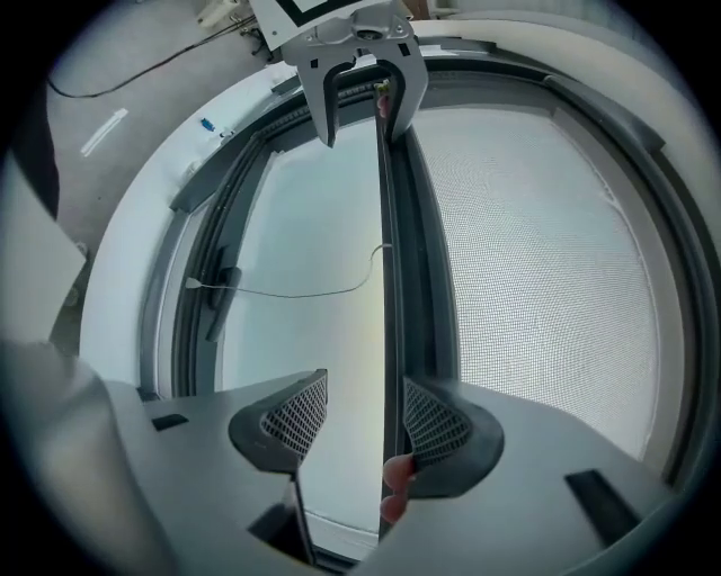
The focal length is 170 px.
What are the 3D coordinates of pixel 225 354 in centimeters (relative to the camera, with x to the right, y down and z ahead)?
(-24.9, 11.9, 24.8)

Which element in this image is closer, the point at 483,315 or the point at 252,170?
the point at 483,315

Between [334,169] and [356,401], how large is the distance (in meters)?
0.369

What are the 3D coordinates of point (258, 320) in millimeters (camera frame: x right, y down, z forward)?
(-163, 48, 239)

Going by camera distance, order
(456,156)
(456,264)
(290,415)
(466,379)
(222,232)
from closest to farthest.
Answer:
(290,415) < (466,379) < (456,264) < (456,156) < (222,232)

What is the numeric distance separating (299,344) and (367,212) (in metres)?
0.202

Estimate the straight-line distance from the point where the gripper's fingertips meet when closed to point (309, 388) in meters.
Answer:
0.031

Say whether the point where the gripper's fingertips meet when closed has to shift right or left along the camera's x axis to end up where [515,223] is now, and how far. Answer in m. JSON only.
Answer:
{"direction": "right", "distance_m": 0.192}

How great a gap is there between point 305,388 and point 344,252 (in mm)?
170

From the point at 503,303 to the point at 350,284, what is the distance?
0.170 m

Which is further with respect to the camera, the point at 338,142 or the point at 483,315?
the point at 338,142

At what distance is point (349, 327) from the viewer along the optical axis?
190 mm

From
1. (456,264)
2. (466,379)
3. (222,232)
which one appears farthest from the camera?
(222,232)

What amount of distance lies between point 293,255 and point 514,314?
0.293 meters

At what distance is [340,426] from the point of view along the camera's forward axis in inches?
6.38

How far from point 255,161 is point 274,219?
0.702 feet

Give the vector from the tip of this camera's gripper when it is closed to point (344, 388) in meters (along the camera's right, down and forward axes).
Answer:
(-0.014, 0.058, 0.067)

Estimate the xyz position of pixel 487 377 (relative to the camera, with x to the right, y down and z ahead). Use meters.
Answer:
(0.121, 0.085, 0.132)

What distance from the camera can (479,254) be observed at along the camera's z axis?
16.5cm

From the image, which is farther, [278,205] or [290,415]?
[278,205]

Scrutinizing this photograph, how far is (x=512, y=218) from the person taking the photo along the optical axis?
0.524 ft

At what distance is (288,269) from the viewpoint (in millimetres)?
243

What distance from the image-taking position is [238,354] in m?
0.238

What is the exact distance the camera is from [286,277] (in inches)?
9.47

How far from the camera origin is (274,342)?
21.9 centimetres

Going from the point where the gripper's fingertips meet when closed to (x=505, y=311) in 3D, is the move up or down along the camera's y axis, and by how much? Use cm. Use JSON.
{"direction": "up", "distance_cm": 3.1}

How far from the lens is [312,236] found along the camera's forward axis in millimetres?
244
